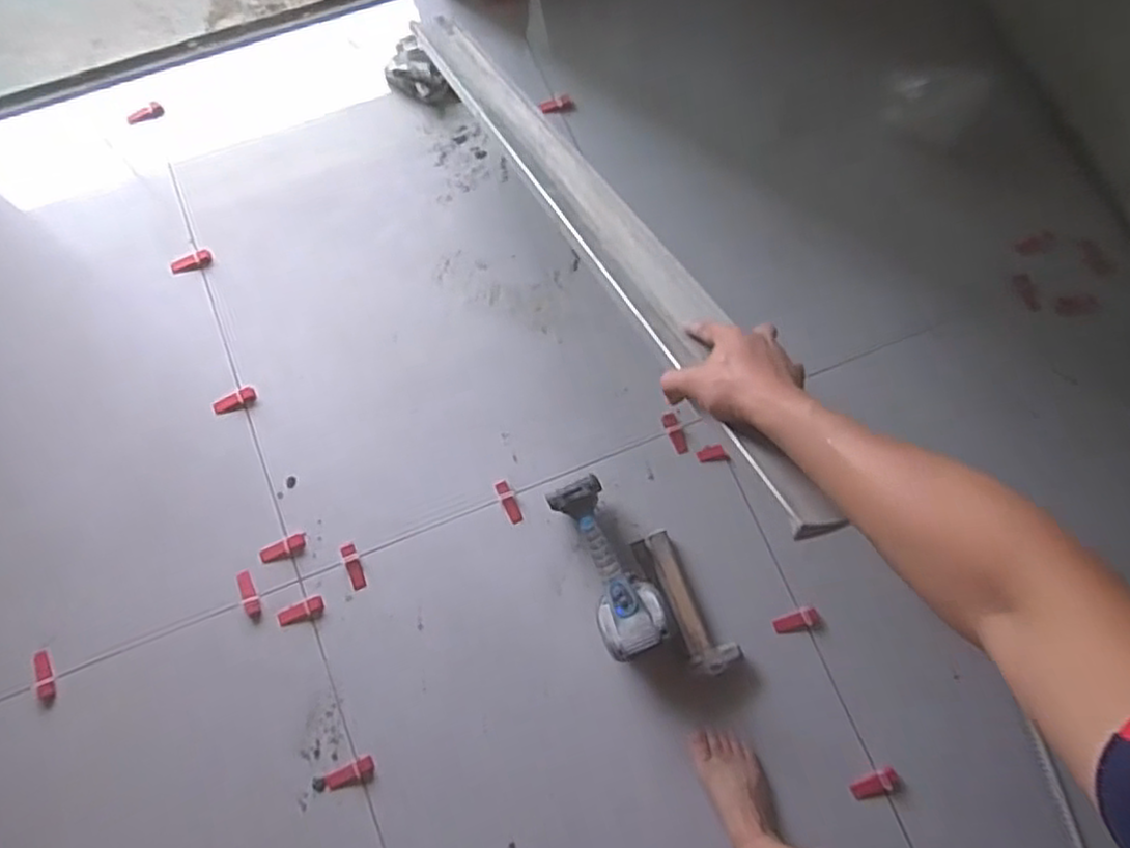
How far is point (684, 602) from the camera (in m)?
1.21
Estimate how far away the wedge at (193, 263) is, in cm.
139.0
